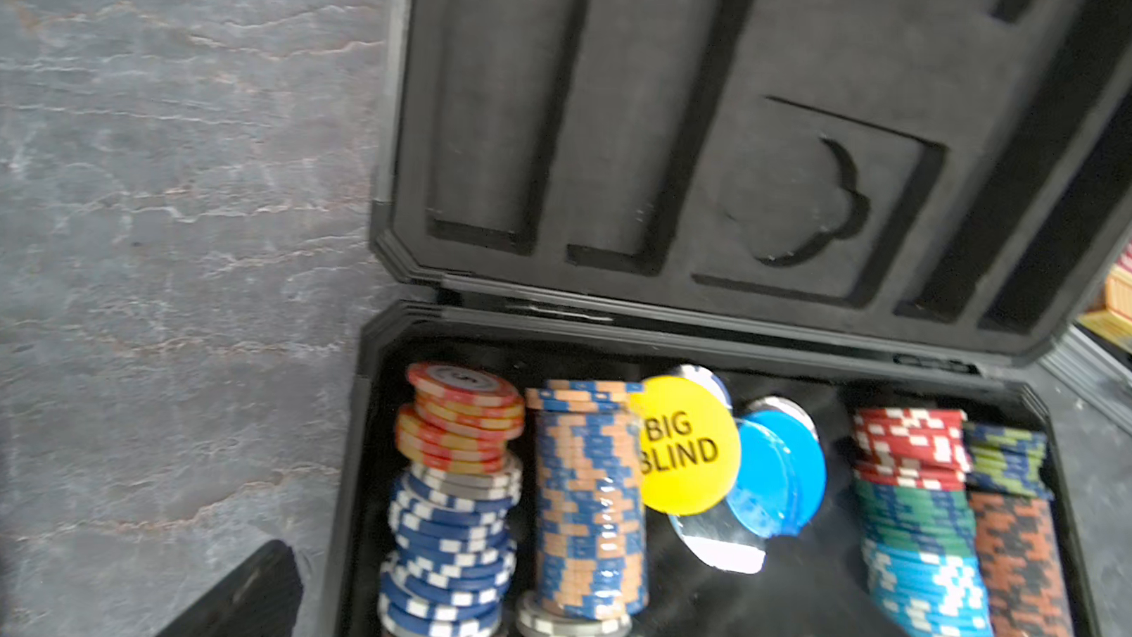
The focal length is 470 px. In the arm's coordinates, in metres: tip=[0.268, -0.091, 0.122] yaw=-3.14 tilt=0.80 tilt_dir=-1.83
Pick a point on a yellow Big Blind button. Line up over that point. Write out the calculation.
Yellow Big Blind button: pixel (687, 438)
Where the gripper would land: (480, 529)
Offset right in the picture ≈ 0.083 m
Offset up in the picture ≈ 0.027 m
Picture right, in the arm's axes = (cos(yaw), sin(yaw)) = (cos(-3.14), sin(-3.14)) = (-1.000, -0.002)
Picture up, in the arm's axes = (-sin(yaw), cos(yaw)) = (0.002, -1.000)
Move = offset right × picture right + offset up × picture up = 0.083 × (-1.000, -0.002) + 0.027 × (0.002, -1.000) = (-0.083, -0.027) m
Target = tip + move = (0.268, -0.091) + (-0.083, -0.027) = (0.185, -0.118) m
Distance to move = √((-0.083)² + (-0.027)²) = 0.087 m
Lined up before the move (within 0.02 m)? 0.087 ≥ 0.02, so no
